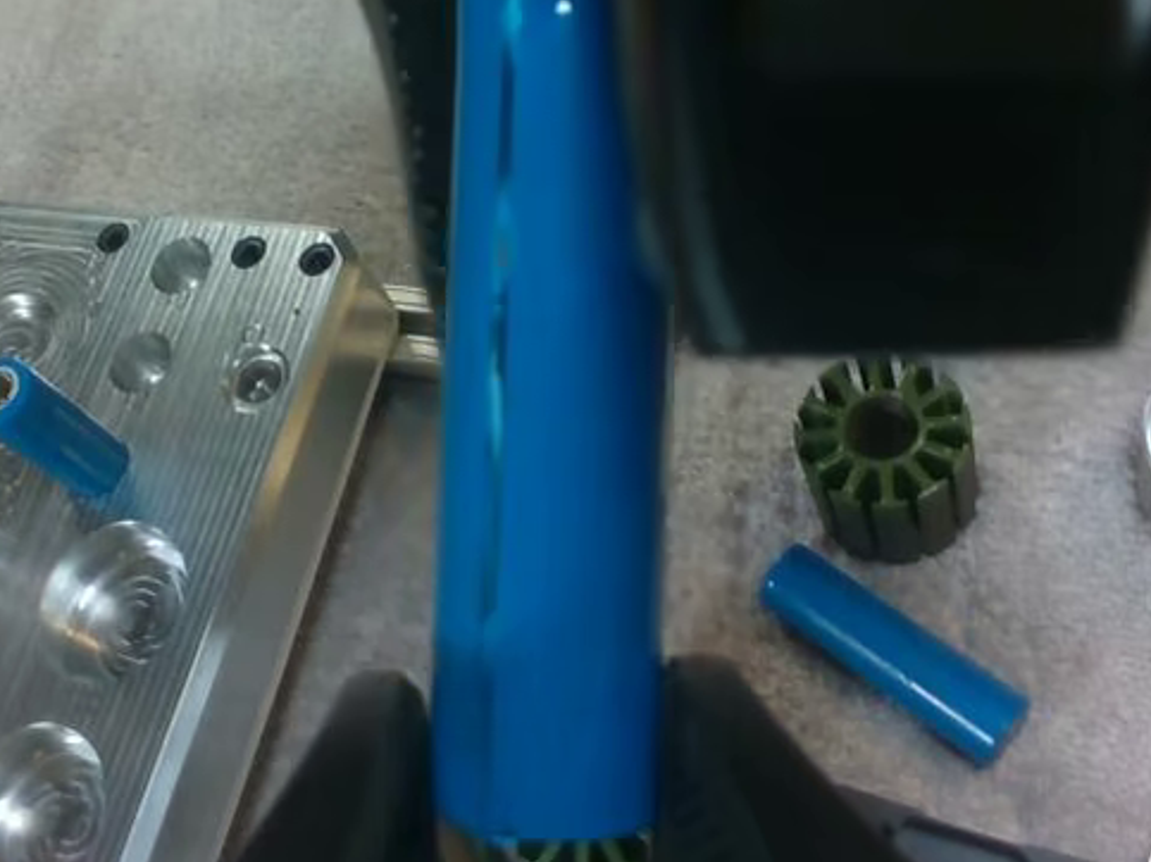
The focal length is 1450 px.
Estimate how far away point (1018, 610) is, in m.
0.336
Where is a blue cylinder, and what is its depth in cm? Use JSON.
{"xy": [913, 667], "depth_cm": 31.8}
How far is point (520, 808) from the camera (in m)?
0.081
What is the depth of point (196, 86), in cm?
50.0
